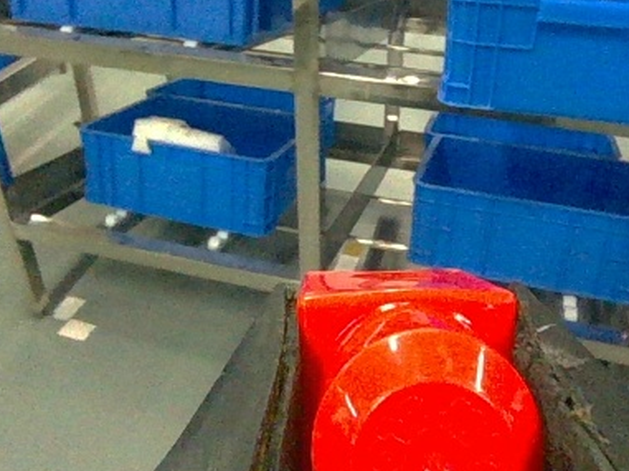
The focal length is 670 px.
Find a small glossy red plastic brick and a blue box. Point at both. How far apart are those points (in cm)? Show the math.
Small glossy red plastic brick: pixel (421, 448), depth ~ 7.0 cm
Blue box: pixel (565, 30), depth ~ 75.6 cm
Offset in the image plane ~ 30.9 cm
Depth offset = 75.6 - 7.0 = 68.6 cm
Total distance = sqrt(offset in the image plane**2 + depth offset**2) = sqrt(30.9**2 + 68.6**2) = 75.2 cm
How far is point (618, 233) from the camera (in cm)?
111.9
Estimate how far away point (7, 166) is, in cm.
130.4
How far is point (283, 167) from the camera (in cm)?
131.0
